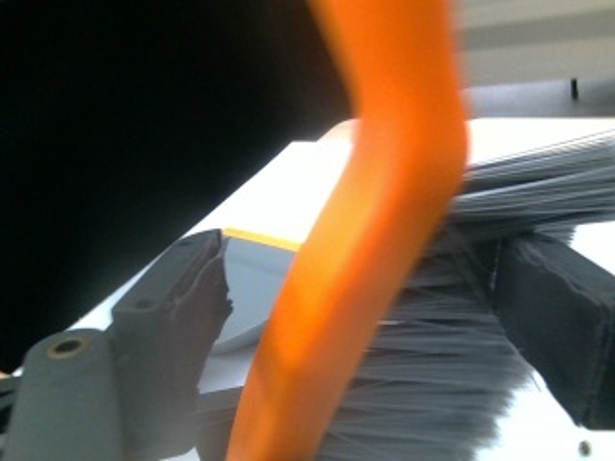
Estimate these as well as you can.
Input: I want to know how far pixel (446, 233) is from the camera.
Output: 8.8 cm.
Input: I want to know how far pixel (589, 83) is from the camera.
Output: 155.3 cm.
Input: I want to know how far pixel (172, 196) is from the camera.
Output: 101.4 cm.
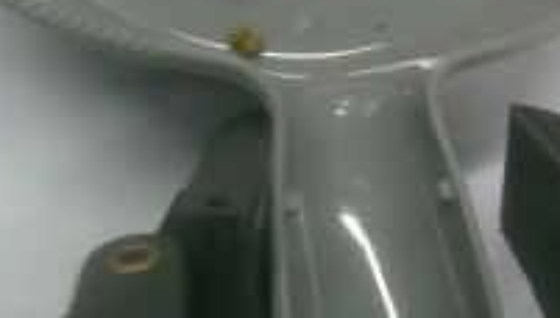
Input: I want to know how far pixel (1, 165) is from the camera.
Output: 13.7 cm.
Input: I want to know how far pixel (84, 163) is from the camera.
Output: 13.8 cm.
Input: I want to know how far pixel (137, 18) is from the camera.
Output: 13.6 cm.
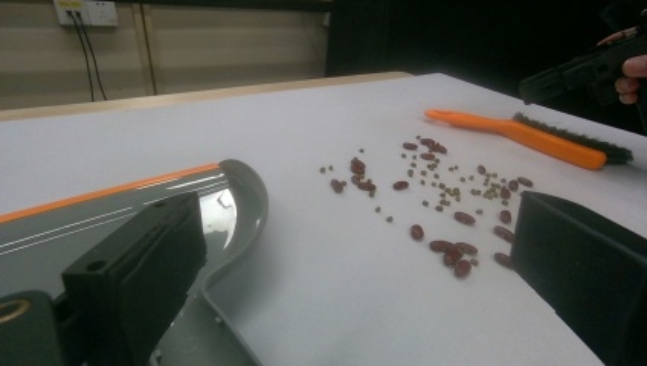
Input: I want to know how far pixel (229, 118) is from the camera.
Output: 38.8 cm.
Input: I want to know how far pixel (450, 238) is from the camera.
Output: 24.3 cm.
Input: I want to know how far pixel (463, 321) is from the camera.
Output: 18.3 cm.
